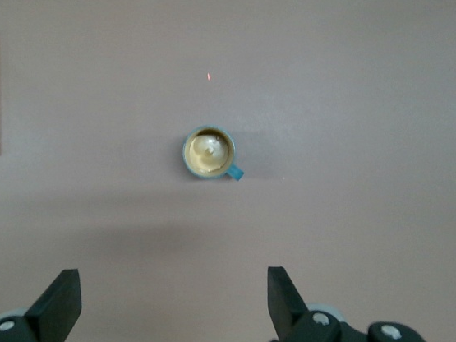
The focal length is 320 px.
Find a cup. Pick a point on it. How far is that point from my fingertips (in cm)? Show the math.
Where the fingertips would meet: pixel (174, 273), depth ≈ 16.4 cm
Cup: pixel (208, 150), depth ≈ 58.1 cm
Forward = object depth − fingertip depth = 58.1 − 16.4 = 41.7 cm
Right of the fingertips ≈ 3.5 cm
Down from the fingertips ≈ -7.3 cm
Distance = √(forward² + right² + down²) = √(41.7² + 3.5² + (-7.3)²) = 42.5 cm
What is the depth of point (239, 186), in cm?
57.9
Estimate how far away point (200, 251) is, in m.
0.586
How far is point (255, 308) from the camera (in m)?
0.581
